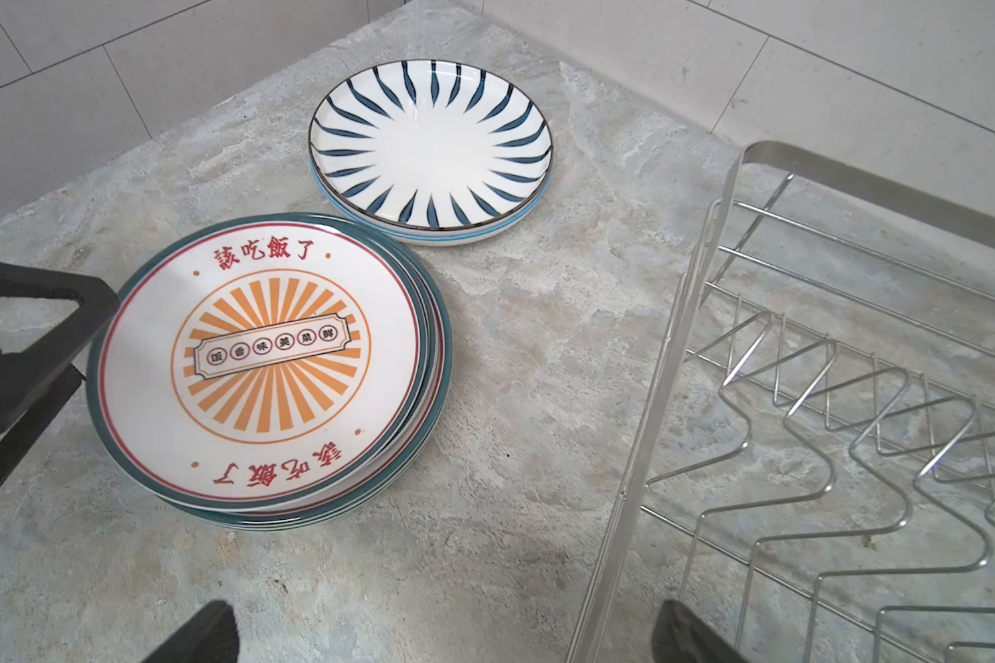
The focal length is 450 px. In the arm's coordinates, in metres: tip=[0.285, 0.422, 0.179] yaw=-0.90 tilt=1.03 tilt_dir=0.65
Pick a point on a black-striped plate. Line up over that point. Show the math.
Black-striped plate: pixel (430, 147)
Where the gripper would land: (418, 655)
Error right in the picture ≈ 0.007 m
Error up in the picture ≈ 0.350 m
Picture right, in the arm's axes = (cos(yaw), sin(yaw)) = (cos(-0.90), sin(-0.90)) = (0.622, -0.783)
Picture up, in the arm's axes = (-sin(yaw), cos(yaw)) = (0.783, 0.622)
Move = error right * picture right + error up * picture up = 0.007 * (0.622, -0.783) + 0.350 * (0.783, 0.622) = (0.278, 0.212) m
New position = tip + move = (0.285, 0.422) + (0.278, 0.212) = (0.563, 0.634) m
Distance to move = sqrt(0.278^2 + 0.212^2) = 0.350 m
Lined up before the move (within 0.02 m)? 0.350 >= 0.02, so no
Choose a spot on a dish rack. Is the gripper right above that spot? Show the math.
Dish rack: pixel (856, 425)
Where the gripper would land: (418, 655)
Error right in the picture ≈ 0.291 m
Error up in the picture ≈ 0.121 m
Picture right, in the arm's axes = (cos(yaw), sin(yaw)) = (cos(-0.90), sin(-0.90)) = (0.622, -0.783)
Picture up, in the arm's axes = (-sin(yaw), cos(yaw)) = (0.783, 0.622)
Move = error right * picture right + error up * picture up = 0.291 * (0.622, -0.783) + 0.121 * (0.783, 0.622) = (0.276, -0.153) m
New position = tip + move = (0.285, 0.422) + (0.276, -0.153) = (0.561, 0.269) m
Distance to move = sqrt(0.276^2 + (-0.153)^2) = 0.316 m
Lined up (within 0.02 m)? 0.316 >= 0.02, so no
